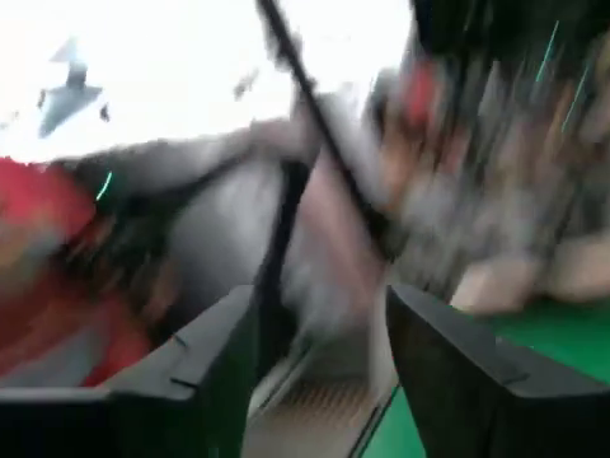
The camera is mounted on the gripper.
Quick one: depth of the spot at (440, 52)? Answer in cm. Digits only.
26.5
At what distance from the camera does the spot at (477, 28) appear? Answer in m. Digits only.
0.254
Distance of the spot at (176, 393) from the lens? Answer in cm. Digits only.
5.3
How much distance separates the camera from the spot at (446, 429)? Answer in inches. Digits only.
3.2
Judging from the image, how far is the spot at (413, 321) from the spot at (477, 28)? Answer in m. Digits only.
0.228
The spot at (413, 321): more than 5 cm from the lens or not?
Yes.
